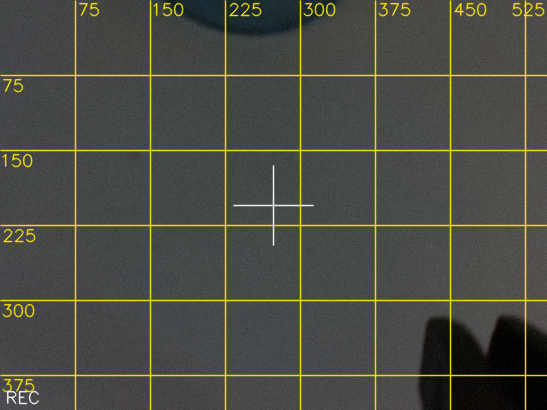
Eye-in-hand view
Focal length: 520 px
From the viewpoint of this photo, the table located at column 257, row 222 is 36.9 cm away.
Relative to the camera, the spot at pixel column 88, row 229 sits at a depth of 36.8 cm.
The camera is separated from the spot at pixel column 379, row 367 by 35.7 cm.
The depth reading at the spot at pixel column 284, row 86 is 38.1 cm.
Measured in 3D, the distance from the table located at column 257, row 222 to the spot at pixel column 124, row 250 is 9.6 cm.
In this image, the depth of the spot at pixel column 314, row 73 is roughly 38.2 cm.
